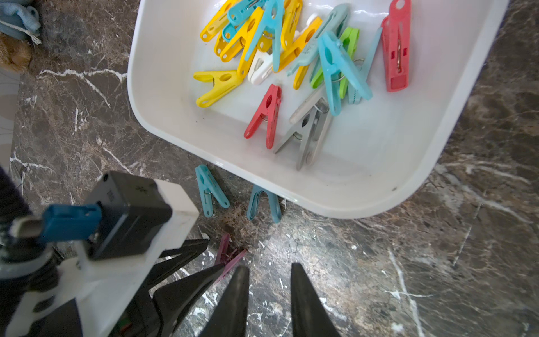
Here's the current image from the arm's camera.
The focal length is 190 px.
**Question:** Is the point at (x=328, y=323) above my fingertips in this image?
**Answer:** no

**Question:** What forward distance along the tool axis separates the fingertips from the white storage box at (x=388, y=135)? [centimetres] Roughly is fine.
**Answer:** approx. 9 centimetres

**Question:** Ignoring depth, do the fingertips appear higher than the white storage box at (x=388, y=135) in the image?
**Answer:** no

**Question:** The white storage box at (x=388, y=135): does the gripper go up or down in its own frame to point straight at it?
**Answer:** up

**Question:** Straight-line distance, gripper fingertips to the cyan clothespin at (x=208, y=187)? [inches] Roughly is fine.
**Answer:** approx. 5 inches

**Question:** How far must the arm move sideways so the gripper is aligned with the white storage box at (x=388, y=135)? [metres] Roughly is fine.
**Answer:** 0.10 metres to the right

